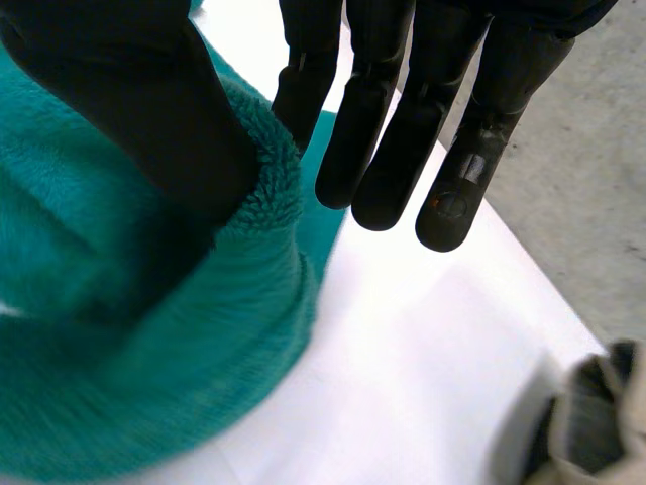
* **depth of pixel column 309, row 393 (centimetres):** 22
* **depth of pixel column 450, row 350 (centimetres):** 32
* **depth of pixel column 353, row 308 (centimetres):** 28
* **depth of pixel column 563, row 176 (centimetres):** 54
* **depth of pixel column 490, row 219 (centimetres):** 56
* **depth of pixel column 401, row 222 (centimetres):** 39
